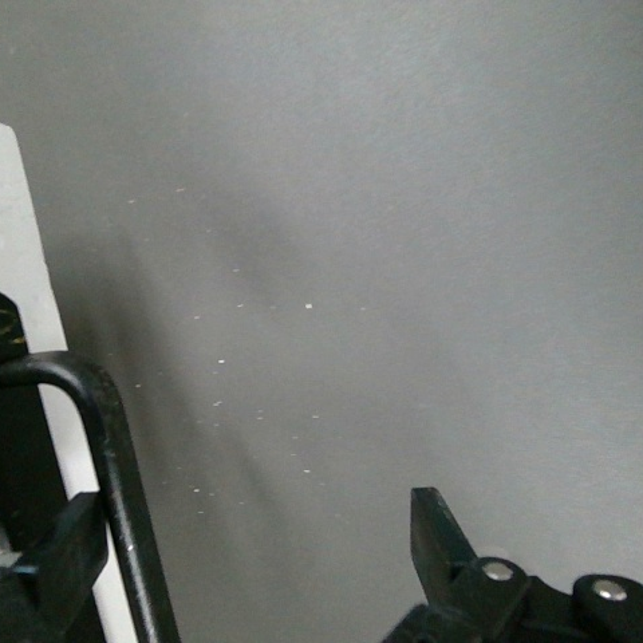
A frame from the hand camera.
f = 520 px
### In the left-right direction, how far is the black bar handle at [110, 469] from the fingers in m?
0.039 m left.

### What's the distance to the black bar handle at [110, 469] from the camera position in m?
0.140 m.

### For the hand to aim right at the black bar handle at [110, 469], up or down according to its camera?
Up.

